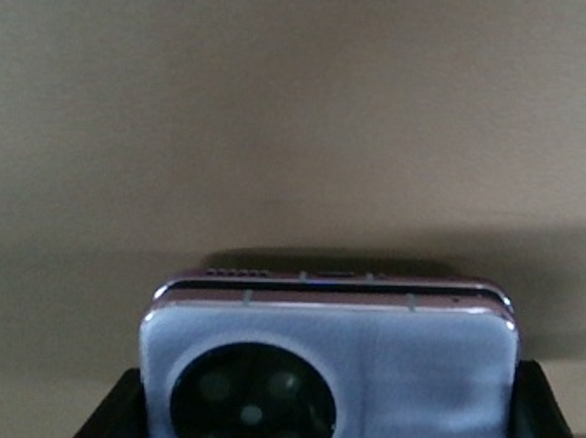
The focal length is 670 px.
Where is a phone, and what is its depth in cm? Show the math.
Pixel: (330, 416)
Opposite edges: (148, 404), (508, 404)
Size in pixels = 508 - 148 = 360 px
Actual size: about 7.3 cm
Depth = focal length * actual size / size in pixels = 670 * 7.3 / 360 = 13.6 cm
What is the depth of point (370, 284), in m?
0.137
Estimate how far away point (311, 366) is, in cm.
13.3
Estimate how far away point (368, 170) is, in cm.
13.1
